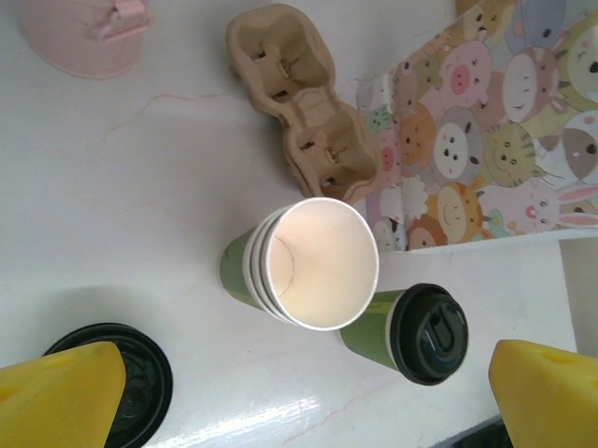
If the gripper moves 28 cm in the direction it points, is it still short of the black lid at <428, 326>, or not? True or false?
False
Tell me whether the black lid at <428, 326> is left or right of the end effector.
From what I can see, right.
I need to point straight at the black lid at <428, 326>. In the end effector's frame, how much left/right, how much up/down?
Move 10.6 cm right and 13.9 cm down.
